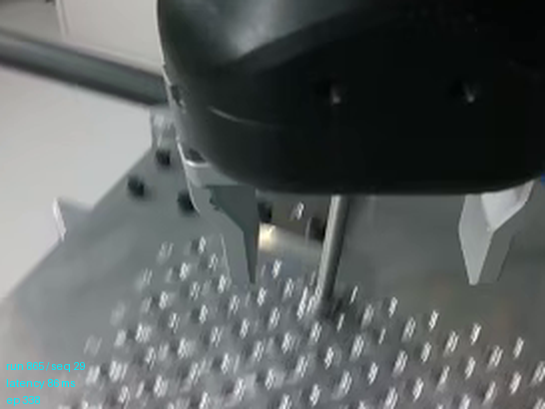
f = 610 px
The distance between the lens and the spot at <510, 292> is 29.8 centimeters.
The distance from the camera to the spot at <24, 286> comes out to 28.4 centimeters.
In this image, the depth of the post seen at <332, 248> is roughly 25.8 centimeters.
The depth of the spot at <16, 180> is 141.0 centimeters.
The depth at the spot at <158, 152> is 36.6 centimeters.
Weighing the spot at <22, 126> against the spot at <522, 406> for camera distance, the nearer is the spot at <522, 406>.
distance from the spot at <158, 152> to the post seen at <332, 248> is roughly 15.1 centimeters
